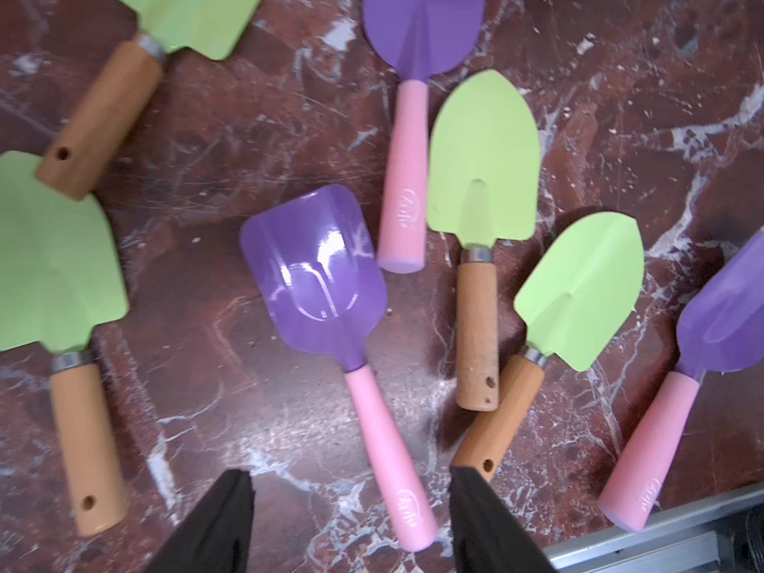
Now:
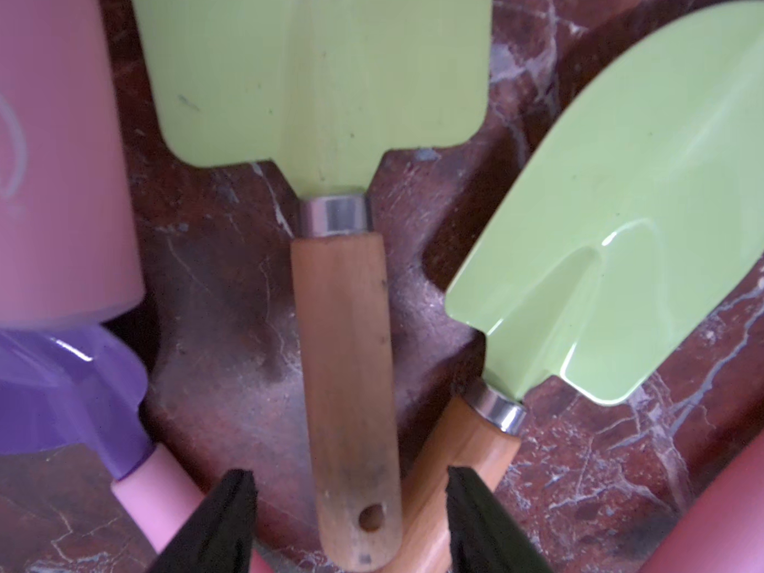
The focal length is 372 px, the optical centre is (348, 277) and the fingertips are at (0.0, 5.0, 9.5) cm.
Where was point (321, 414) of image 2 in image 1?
[471, 330]
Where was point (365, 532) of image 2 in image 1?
[488, 387]
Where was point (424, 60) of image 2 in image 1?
[513, 209]
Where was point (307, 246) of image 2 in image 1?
[469, 264]
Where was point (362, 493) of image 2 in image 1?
[487, 369]
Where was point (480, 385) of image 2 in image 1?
[525, 347]
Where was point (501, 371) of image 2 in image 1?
[534, 341]
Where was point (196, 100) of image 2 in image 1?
[438, 208]
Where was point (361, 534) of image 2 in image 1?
[486, 388]
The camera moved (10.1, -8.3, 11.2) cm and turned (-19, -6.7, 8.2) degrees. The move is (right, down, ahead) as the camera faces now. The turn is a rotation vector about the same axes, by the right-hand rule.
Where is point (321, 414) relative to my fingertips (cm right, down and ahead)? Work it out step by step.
In image 1: (471, 330)
Lens distortion: small
Without the rotation = (471, 330) rotated by (19, 6.7, -8.2) degrees = (522, 182)
Disparity in y = 182 − 414 = -232 px
Pixels from centre = 182 − 277 = -95 px
Depth = (focal length × move down − pixels from centre × move ahead) ÷ disparity = (372 × (-8.3) − (-95) × 11.2) ÷ (-232) = (-3087.6 − (-1064)) ÷ (-232) = -2023.6 ÷ (-232) = 8.7 cm
Right of the camera ≈ -0.6 cm
Down from the camera ≈ 3.0 cm
From the fingertips = (right, down, depth) − fingertips = (-0.6, 3.0, 8.7) − (0.0, 5.0, 9.5) = (-0.6, -2.0, -0.8) cm
Between the fingers? no
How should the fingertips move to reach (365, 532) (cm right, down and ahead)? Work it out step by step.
In image 1: (488, 387)
Lens distortion: small
Without the rotation = (488, 387) rotated by (19, 6.7, -8.2) degrees = (541, 239)
Disparity in y = 239 − 532 = -293 px
Pixels from centre = 239 − 277 = -38 px
Depth = (focal length × move down − pixels from centre × move ahead) ÷ disparity = (372 × (-8.3) − (-38) × 11.2) ÷ (-293) = (-3087.6 − (-425.6)) ÷ (-293) = -2662 ÷ (-293) = 9.1 cm
Right of the camera ≈ 0.4 cm
Down from the camera ≈ 5.9 cm
From the fingertips = (right, down, depth) − fingertips = (0.4, 5.9, 9.1) − (0.0, 5.0, 9.5) = (0.4, 0.9, -0.4) cm
Between the fingers? yes
